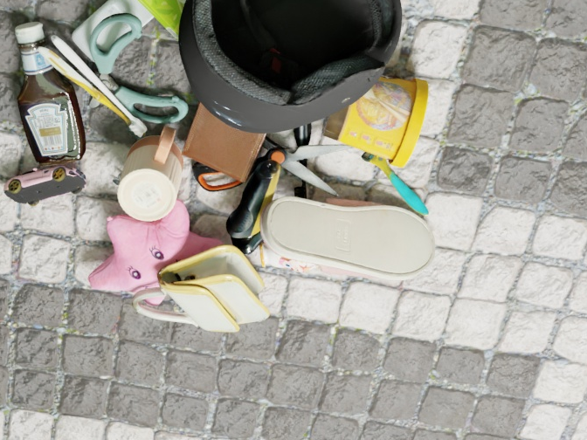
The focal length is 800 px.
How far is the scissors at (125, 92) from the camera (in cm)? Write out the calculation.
Edge pixels: (105, 17), (165, 123)
Physical size across the line of sight ~ 16.2 cm
Size in pixels = sqrt((165 - 105)**2 + (123 - 17)**2) = 122 px
Distance = focal length * physical size / size in pixels = 800 * 16.2 / 122 = 106.2 cm
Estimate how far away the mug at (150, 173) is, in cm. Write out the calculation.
Edge pixels: (169, 125), (148, 222)
Physical size across the line of sight ~ 13.5 cm
Size in pixels = sqrt((169 - 148)**2 + (222 - 125)**2) = 99 px
Distance = focal length * physical size / size in pixels = 800 * 13.5 / 99 = 109.1 cm
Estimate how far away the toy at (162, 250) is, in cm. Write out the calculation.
Edge pixels: (88, 279), (189, 215)
Physical size across the line of sight ~ 17.3 cm
Size in pixels = sqrt((189 - 88)**2 + (279 - 215)**2) = 120 px
Distance = focal length * physical size / size in pixels = 800 * 17.3 / 120 = 115.3 cm
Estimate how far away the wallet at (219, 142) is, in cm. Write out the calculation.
Edge pixels: (187, 137), (252, 168)
Physical size across the line of sight ~ 9.7 cm
Size in pixels = sqrt((252 - 187)**2 + (168 - 137)**2) = 72 px
Distance = focal length * physical size / size in pixels = 800 * 9.7 / 72 = 107.8 cm
